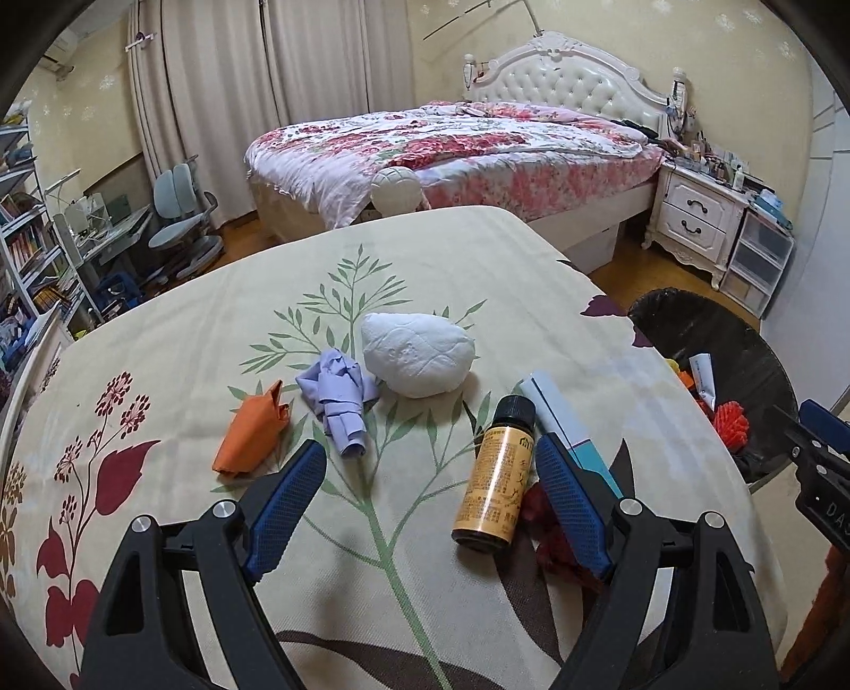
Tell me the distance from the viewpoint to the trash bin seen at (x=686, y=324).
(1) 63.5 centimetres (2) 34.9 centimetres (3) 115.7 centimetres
(2) 34.9 centimetres

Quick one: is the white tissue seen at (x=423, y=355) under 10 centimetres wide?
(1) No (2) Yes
(2) Yes

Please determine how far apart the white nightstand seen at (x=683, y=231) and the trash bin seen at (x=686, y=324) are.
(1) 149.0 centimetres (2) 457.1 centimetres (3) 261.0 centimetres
(1) 149.0 centimetres

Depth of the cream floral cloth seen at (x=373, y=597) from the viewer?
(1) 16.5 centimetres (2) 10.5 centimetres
(2) 10.5 centimetres

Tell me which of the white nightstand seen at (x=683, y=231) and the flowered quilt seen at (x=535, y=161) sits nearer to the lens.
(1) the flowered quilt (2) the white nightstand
(1) the flowered quilt

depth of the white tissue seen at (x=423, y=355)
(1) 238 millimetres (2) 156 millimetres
(2) 156 millimetres

